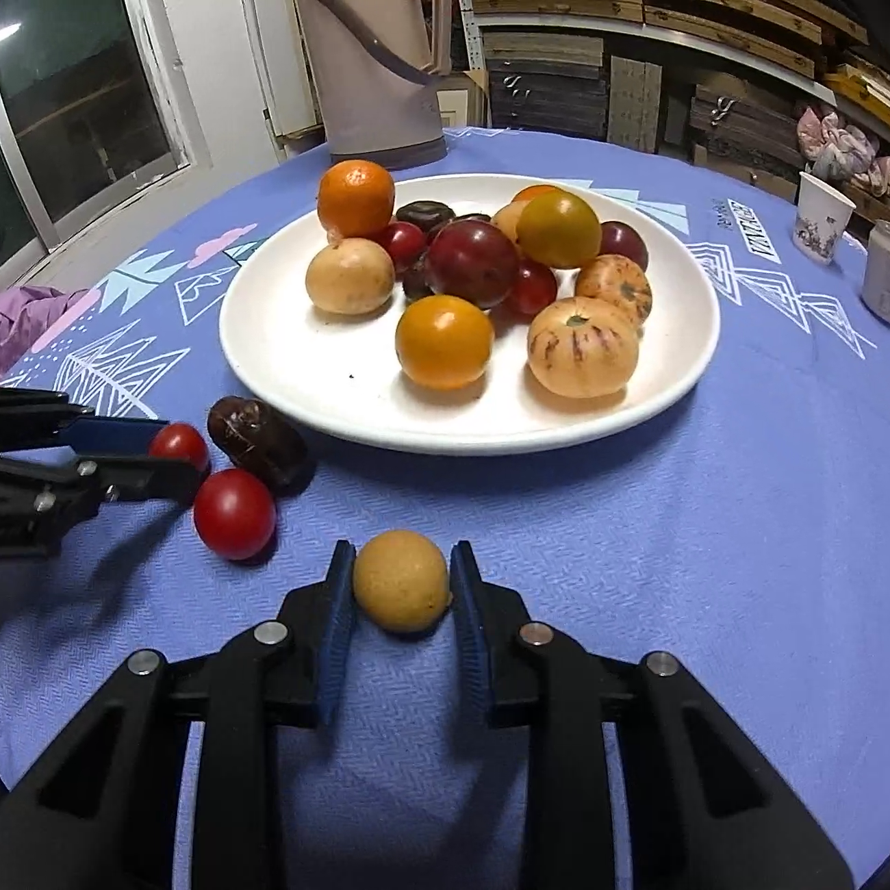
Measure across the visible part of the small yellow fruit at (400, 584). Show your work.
Real size ~ 3.0 cm
Edge pixels: (394, 529), (407, 636)
Size in the image = sqrt((407 - 394)**2 + (636 - 529)**2) = 108 px
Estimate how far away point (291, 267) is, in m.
0.240
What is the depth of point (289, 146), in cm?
126.1
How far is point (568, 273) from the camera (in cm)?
21.2
